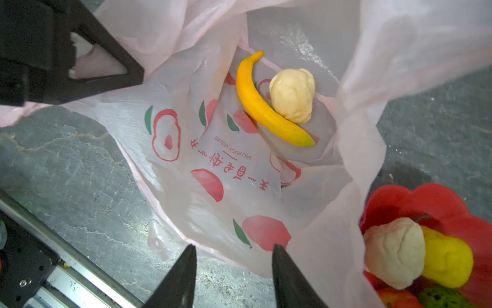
For a straight-on approach to the green ball, shift the end effector 275 mm to the right and 177 mm down.
The forward offset of the yellow banana from the gripper's fingertips along the gripper's pointing direction is 206 mm.
In this image, the red flower-shaped dish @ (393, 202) sits on the gripper's right.
The side offset from the fingertips to the yellow banana works out to 77 mm to the right.
Depth-wise, along the approach, the green ball lies in front of the fingers by 62 mm.
